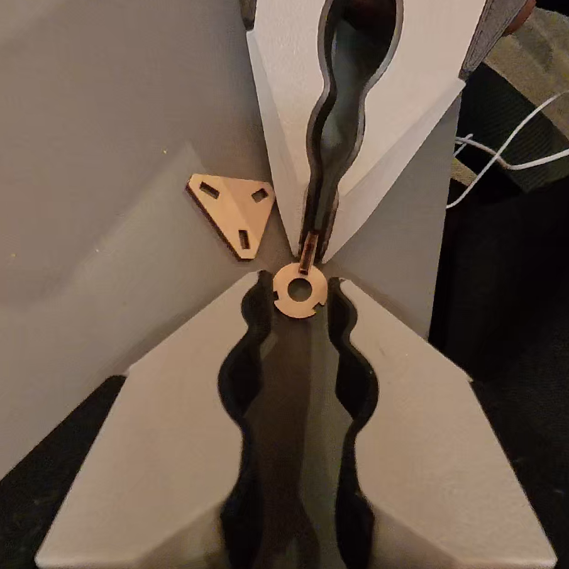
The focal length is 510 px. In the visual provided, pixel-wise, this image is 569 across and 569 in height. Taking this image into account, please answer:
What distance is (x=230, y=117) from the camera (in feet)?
0.56

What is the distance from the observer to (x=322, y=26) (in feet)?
0.46

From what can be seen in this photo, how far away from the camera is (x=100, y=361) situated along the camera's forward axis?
0.12m

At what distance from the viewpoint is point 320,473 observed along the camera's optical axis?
0.484 feet

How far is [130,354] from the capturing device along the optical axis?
0.13 metres

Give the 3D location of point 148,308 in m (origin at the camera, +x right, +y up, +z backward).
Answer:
(-0.036, -0.007, -0.136)

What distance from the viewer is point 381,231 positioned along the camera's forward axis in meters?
0.20

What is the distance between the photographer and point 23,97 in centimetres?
13.7

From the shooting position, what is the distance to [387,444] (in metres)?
0.08

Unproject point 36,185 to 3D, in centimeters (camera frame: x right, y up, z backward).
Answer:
(-6.1, 2.3, -13.1)

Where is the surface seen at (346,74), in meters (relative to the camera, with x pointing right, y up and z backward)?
(0.026, 0.083, -0.212)

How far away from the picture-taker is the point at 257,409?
143mm
